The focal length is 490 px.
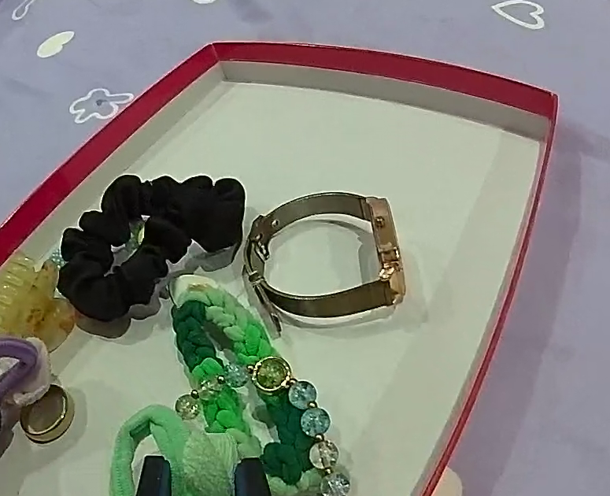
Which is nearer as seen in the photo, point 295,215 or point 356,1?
point 295,215

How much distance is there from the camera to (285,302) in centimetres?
16.6

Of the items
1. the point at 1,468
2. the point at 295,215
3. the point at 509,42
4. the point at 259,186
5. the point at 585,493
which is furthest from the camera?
the point at 509,42

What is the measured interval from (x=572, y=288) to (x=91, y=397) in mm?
187

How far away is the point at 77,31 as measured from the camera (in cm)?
36.8

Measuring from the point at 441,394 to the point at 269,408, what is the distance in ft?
0.180

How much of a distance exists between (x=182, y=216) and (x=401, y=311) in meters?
0.091

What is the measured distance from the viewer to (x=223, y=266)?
0.192 metres

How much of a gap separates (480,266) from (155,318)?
127mm

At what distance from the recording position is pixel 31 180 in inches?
9.81

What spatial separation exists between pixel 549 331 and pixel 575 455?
4.4cm

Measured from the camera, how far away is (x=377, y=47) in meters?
0.280

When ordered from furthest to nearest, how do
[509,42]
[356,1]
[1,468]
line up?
[356,1] > [509,42] > [1,468]

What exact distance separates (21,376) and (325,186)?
0.489ft

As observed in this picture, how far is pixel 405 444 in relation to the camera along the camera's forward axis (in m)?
0.135

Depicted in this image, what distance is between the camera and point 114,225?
0.641 ft

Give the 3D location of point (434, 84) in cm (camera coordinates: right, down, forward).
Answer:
(7.1, -8.7, 24.2)

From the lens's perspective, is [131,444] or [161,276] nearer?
[131,444]

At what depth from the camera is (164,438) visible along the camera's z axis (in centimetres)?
11.9

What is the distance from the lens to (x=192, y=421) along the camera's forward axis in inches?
5.36

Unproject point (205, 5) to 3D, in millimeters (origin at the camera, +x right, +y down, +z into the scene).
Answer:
(-66, -196, 346)

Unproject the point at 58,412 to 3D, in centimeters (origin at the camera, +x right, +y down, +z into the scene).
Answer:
(-8.8, 5.8, 15.1)

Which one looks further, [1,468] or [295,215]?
[295,215]
